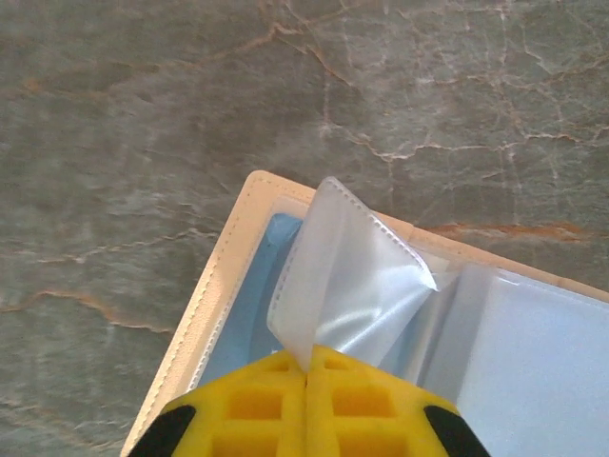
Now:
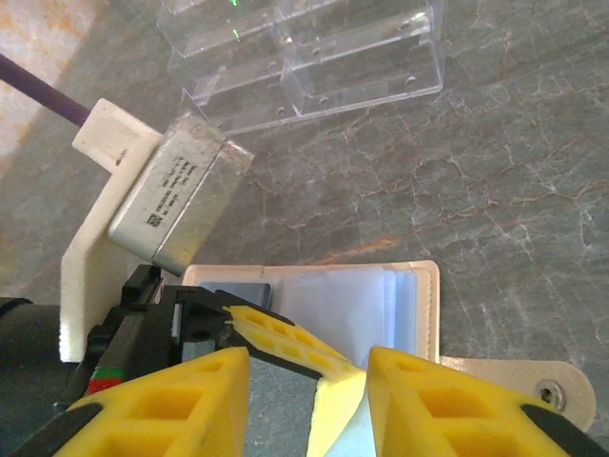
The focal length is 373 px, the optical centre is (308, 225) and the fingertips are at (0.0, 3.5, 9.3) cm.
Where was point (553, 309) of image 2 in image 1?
out of view
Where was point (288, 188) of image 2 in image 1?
[378, 80]
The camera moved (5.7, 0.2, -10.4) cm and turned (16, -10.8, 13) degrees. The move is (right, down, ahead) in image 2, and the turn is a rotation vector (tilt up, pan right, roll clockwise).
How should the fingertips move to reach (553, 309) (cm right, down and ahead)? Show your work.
In image 1: out of view, so can't triangulate
Estimated depth ~ 14.8 cm
Right of the camera = (x - centre x) * depth / focal length = (553 - 308) * 14.8 / 373 = 9.7 cm
Down from the camera = (y - centre y) * depth / focal length = (309 - 225) * 14.8 / 373 = 3.3 cm
Offset = (right, down, depth) - fingertips = (9.7, 3.3, 14.8) - (0.0, 3.5, 9.3) = (9.7, -0.2, 5.5) cm
Between the fingers? no
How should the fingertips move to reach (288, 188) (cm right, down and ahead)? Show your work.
In image 1: (378, 80)
Lens distortion: small
Corrected for the turn = (378, 80) rotated by (-16, 10.8, -13) degrees = (423, 167)
Shift in x = 423 - 288 = 135 px
Pixels from centre = 423 - 308 = 115 px
Depth = (focal length * move right - pixels from centre * move ahead) / shift = (373 * 5.7 - 115 * (-10.4)) / 135 = (2126.1 - (-1196)) / 135 = 3322.1 / 135 = 24.6 cm
Right of the camera = (x - centre x) * depth / focal length = (288 - 308) * 24.6 / 373 = -1.3 cm
Down from the camera = (y - centre y) * depth / focal length = (188 - 225) * 24.6 / 373 = -2.4 cm
Offset = (right, down, depth) - fingertips = (-1.3, -2.4, 24.6) - (0.0, 3.5, 9.3) = (-1.3, -5.9, 15.3) cm
Between the fingers? no
